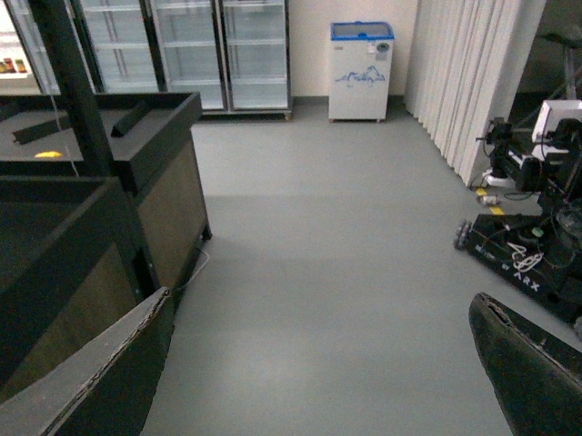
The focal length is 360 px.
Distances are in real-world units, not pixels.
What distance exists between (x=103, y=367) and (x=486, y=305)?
9.0cm

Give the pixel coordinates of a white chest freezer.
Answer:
(362, 72)

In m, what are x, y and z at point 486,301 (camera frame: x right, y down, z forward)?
(0.051, 0.021, 0.094)

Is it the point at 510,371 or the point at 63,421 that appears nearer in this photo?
the point at 63,421

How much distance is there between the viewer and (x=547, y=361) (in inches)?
2.88

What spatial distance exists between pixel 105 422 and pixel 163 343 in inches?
0.92

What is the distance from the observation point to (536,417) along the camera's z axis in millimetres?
77

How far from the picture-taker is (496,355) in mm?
88

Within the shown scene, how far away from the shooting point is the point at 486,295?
0.312ft

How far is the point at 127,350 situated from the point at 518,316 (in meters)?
0.090

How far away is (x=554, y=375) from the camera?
72mm

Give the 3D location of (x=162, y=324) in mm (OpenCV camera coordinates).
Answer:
(-32, 26, 90)

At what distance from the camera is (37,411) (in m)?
0.059

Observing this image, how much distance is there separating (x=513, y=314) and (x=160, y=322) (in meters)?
0.086

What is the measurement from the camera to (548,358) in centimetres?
7.3

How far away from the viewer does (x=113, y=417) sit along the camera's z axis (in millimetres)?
72
